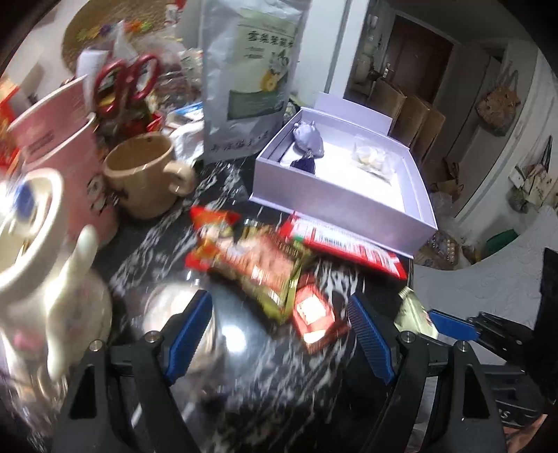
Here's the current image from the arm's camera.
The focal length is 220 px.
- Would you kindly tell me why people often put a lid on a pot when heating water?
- A lid keeps the heat in, so the water boils faster.
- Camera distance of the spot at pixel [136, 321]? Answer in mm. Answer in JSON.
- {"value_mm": 149}
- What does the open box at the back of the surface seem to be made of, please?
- It seems to be made of cardboard.
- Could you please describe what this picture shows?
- A gripper with black jaws is held over a dark, shiny surface cluttered with colourful packets, a mug, other containers and an open box, with a doorway in the background.
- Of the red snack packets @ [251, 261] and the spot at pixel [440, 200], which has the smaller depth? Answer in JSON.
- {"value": "red snack packets @ [251, 261]"}
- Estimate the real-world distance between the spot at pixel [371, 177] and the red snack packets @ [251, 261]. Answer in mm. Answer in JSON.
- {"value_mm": 279}
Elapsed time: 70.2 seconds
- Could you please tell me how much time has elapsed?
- 70.2 seconds
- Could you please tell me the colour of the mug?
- Brown or tan
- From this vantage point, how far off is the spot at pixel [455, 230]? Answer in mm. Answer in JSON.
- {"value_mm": 1105}
